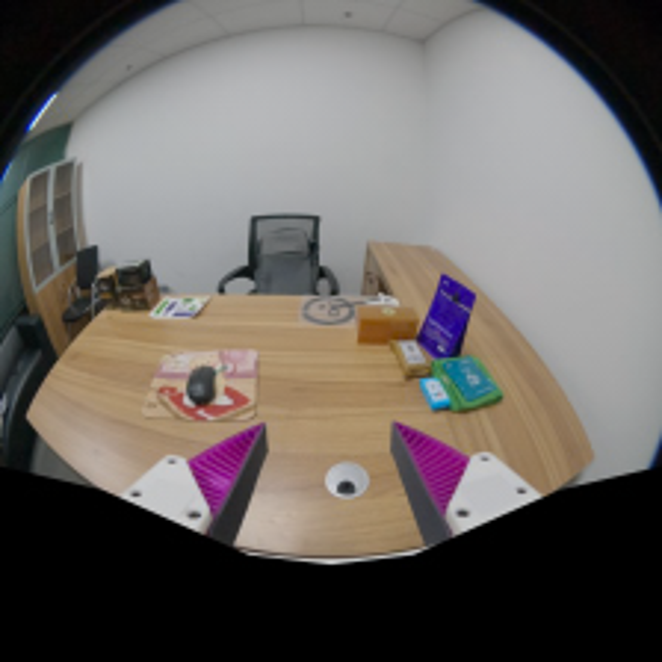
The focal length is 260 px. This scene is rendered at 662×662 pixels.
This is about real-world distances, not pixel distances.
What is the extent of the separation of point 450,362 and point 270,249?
1123 mm

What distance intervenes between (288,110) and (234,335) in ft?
5.372

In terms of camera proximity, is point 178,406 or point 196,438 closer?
point 196,438

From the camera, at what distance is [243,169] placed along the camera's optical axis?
1.506 metres

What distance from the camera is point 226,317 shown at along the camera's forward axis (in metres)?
0.731

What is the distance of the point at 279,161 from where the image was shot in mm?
1491

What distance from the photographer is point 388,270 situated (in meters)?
1.105

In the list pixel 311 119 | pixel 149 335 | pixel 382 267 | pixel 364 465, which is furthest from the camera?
pixel 311 119

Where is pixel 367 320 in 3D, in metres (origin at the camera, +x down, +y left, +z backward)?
(-0.022, -0.089, -0.625)

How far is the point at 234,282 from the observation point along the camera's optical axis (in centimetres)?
202.6

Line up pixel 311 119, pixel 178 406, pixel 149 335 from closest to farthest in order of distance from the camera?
pixel 178 406 < pixel 149 335 < pixel 311 119

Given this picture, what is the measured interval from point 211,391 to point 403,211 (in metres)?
1.769

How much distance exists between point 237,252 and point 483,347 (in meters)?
1.800

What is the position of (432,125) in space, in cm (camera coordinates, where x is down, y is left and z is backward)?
(-144.6, -71.9, -127.5)

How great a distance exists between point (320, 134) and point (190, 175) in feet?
3.309

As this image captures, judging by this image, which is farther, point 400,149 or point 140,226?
point 140,226

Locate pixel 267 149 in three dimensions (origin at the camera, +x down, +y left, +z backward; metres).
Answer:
(-1.254, 0.445, -1.433)

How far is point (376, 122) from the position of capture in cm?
133.4

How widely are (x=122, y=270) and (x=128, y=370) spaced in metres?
0.395

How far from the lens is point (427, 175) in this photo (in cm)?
155.1

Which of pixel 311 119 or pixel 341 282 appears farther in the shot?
pixel 341 282

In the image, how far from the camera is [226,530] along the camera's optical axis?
0.067 m

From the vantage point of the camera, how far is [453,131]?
1036mm
